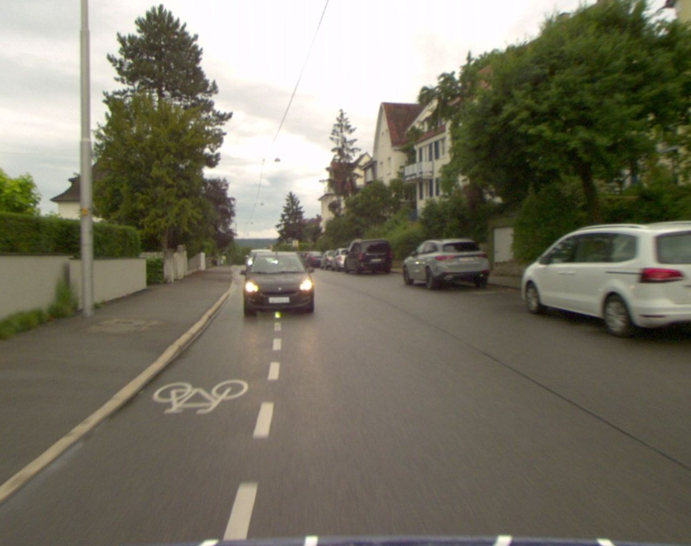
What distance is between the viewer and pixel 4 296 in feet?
33.6

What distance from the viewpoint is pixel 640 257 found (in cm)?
829

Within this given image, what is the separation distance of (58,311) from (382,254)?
67.5ft

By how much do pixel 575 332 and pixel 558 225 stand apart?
11.1 meters

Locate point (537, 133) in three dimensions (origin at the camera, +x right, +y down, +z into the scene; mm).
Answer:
(5300, -3923, 16224)

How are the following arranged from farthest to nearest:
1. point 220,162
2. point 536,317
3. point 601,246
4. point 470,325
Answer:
point 220,162
point 536,317
point 470,325
point 601,246

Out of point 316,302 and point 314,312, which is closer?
point 314,312

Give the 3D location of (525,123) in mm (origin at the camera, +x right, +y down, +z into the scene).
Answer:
(5113, -4342, 16708)

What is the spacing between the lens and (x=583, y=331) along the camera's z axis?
9.75 meters

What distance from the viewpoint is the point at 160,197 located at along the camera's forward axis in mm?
31730

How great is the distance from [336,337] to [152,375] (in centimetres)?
358

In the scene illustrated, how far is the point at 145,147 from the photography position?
91.4 feet

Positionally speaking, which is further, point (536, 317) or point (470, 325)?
point (536, 317)

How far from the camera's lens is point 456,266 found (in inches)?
715

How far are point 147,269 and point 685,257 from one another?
16.8m

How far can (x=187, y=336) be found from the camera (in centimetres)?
1041

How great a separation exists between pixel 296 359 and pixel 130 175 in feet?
88.3

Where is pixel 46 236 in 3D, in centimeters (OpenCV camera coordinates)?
(-710, -87, 1301)

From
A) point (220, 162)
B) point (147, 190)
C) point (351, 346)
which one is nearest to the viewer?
point (351, 346)

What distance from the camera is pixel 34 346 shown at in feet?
29.3

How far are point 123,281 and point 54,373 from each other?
34.4 ft

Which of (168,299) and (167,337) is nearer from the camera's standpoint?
(167,337)

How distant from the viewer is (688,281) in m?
7.98
